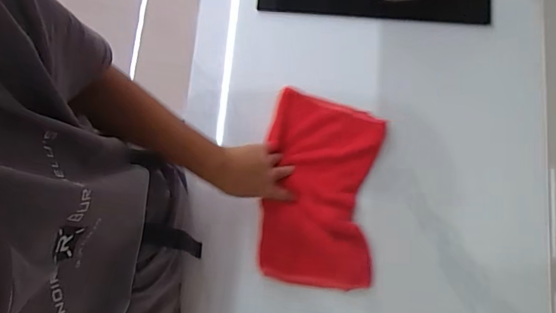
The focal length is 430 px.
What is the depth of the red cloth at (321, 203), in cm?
67.4
